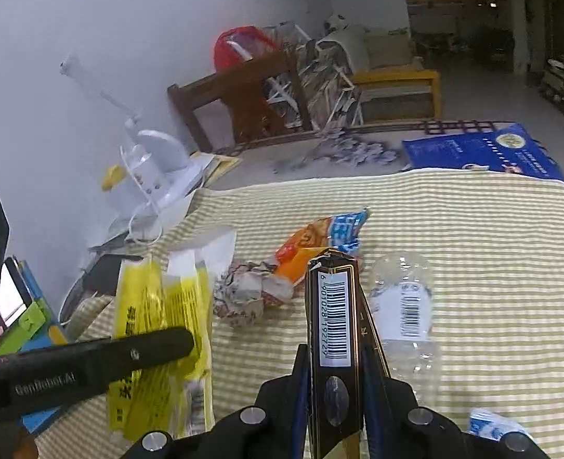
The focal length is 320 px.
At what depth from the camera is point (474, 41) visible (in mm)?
4036

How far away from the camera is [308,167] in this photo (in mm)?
590

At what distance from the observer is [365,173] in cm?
51.6

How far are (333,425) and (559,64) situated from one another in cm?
405.2

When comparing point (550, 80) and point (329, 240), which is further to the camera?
point (550, 80)

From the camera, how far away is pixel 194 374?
15.9 cm

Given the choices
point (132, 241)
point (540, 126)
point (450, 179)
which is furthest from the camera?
point (540, 126)

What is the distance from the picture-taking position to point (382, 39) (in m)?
2.88

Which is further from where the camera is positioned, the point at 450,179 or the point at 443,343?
the point at 450,179

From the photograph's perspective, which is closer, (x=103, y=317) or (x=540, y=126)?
(x=103, y=317)

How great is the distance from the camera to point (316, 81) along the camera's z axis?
55.25 inches

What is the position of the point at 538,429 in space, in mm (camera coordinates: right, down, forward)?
(197, 151, 151)

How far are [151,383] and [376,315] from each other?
0.17 m

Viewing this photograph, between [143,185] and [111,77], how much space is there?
35.0 cm

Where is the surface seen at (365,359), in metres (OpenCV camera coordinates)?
(0.027, 0.043, 0.099)

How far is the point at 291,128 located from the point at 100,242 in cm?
78.5

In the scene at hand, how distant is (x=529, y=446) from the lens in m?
0.04

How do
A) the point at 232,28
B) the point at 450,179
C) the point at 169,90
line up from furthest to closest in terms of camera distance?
the point at 232,28 > the point at 169,90 > the point at 450,179

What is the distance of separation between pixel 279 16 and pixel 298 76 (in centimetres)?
98.5

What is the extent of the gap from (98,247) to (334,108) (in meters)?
1.30

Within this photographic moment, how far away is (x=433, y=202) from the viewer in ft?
1.31

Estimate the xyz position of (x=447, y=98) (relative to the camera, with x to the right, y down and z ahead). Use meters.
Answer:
(1.605, -1.408, 2.768)

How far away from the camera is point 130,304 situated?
165 millimetres
